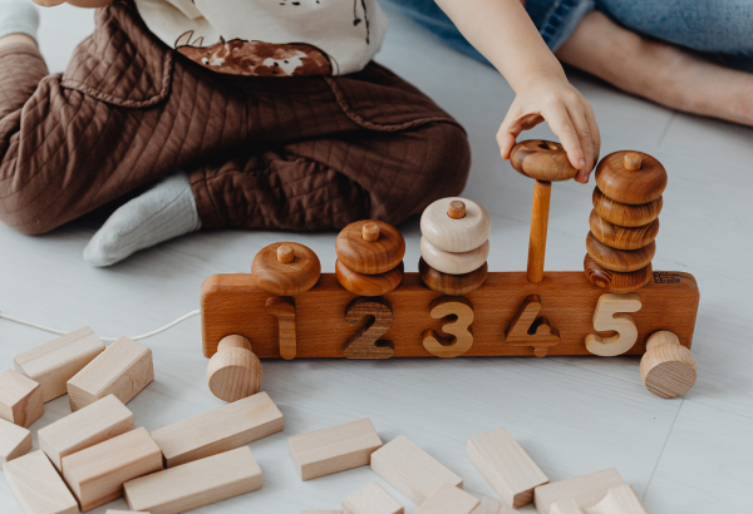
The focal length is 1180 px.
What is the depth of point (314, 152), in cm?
102.5
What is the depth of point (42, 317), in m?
0.934
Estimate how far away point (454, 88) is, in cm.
126.9
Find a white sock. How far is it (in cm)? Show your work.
Pixel: (146, 222)
Endpoints: (84, 260), (192, 193)
Apparent span = sqrt((192 - 84)^2 + (260 - 193)^2) = 127 px
Actual span ≈ 10.6 cm
Distance from the camera = focal length * actual span / apparent span = 1180 * 10.6 / 127 = 98.5 cm
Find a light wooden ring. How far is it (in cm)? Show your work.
Pixel: (453, 258)
Endpoints: (421, 255), (486, 260)
Apparent span = sqrt((486 - 421)^2 + (260 - 255)^2) = 65 px
Actual span ≈ 4.6 cm
Distance from the camera = focal length * actual span / apparent span = 1180 * 4.6 / 65 = 83.5 cm
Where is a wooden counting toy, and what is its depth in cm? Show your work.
Pixel: (464, 287)
Endpoints: (205, 321), (690, 276)
Apparent span = sqrt((690 - 205)^2 + (321 - 276)^2) = 487 px
Actual span ≈ 35.7 cm
Distance from the camera = focal length * actual span / apparent span = 1180 * 35.7 / 487 = 86.5 cm
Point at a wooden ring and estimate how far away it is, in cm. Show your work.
Pixel: (620, 256)
Endpoints: (586, 248), (650, 260)
Apparent span = sqrt((650 - 586)^2 + (260 - 248)^2) = 65 px
Actual span ≈ 4.6 cm
Distance from the camera = focal length * actual span / apparent span = 1180 * 4.6 / 65 = 83.5 cm
